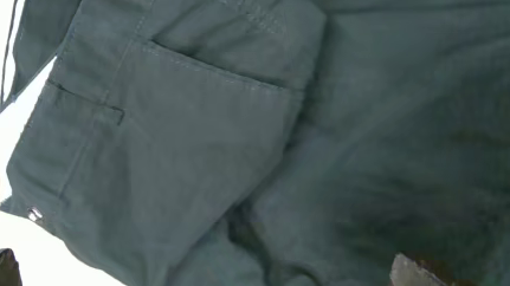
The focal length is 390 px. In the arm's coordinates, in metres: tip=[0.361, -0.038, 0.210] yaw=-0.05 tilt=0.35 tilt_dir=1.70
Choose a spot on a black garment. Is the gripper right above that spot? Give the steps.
Black garment: at (308, 116)
Where the gripper would land: (223, 146)
Error right in the image ≈ 0.067 m
Error up in the image ≈ 0.023 m
Image right, in the arm's axes = (cos(yaw), sin(yaw)) = (cos(-0.05), sin(-0.05)) = (0.999, -0.050)
Image up, in the arm's axes = (-sin(yaw), cos(yaw)) = (0.050, 0.999)
Move = error right * image right + error up * image up = 0.067 * (0.999, -0.050) + 0.023 * (0.050, 0.999) = (0.068, 0.020) m
Goal = tip + move = (0.361, -0.038) + (0.068, 0.020) = (0.429, -0.018) m
Distance to move = sqrt(0.068^2 + 0.020^2) = 0.071 m
Lined up (within 0.02 m)? 0.071 >= 0.02, so no
